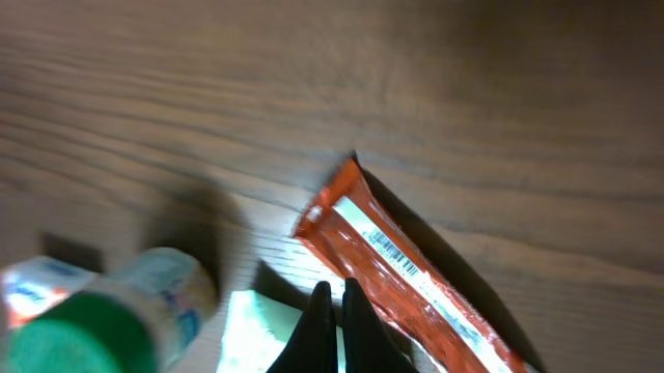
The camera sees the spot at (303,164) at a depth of eight inches.
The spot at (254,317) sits eight inches from the camera.
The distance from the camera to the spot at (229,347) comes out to eight inches.
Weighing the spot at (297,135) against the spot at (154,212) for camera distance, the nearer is the spot at (297,135).
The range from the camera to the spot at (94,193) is nine inches.
